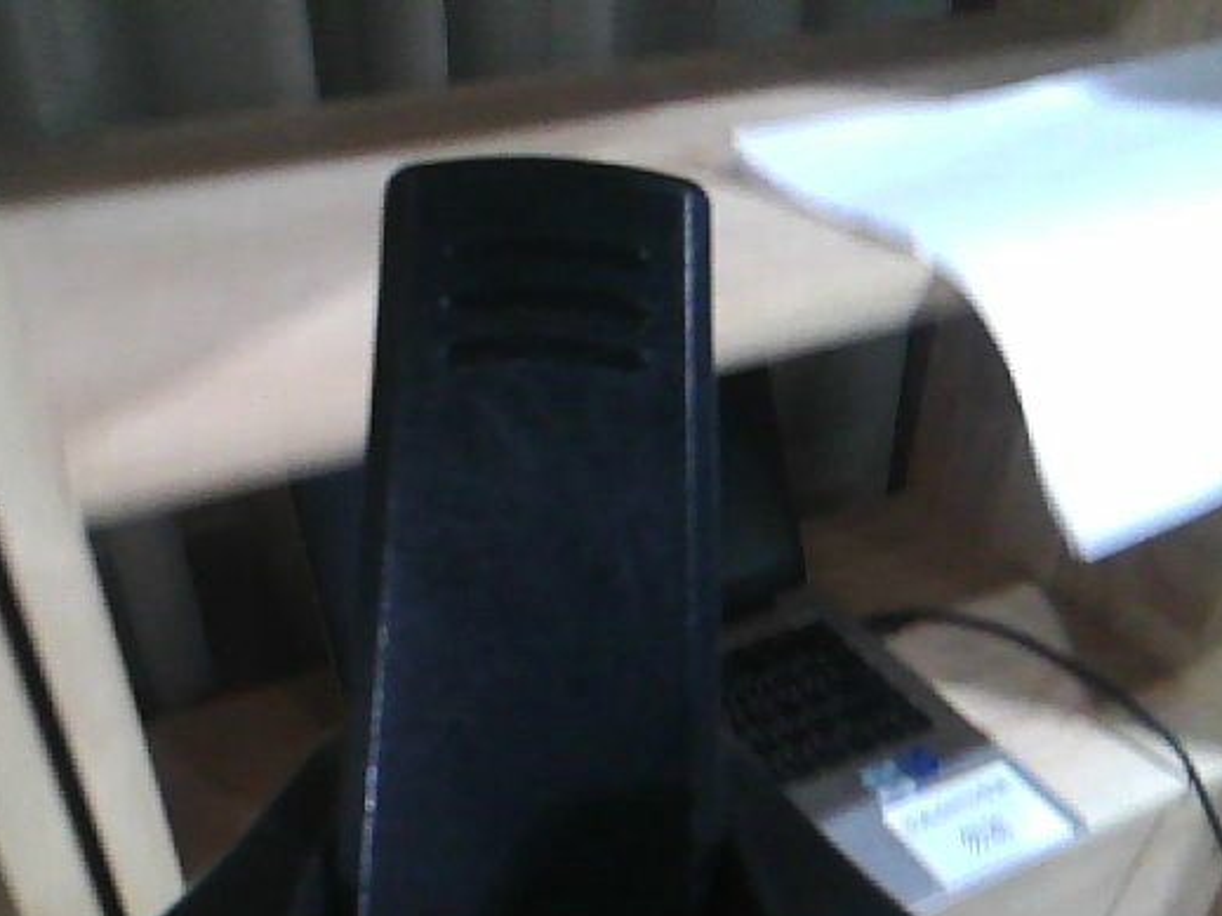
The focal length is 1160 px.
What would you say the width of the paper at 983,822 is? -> Best guess: 5.6 centimetres.
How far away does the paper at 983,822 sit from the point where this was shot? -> Estimated at 58.5 centimetres.
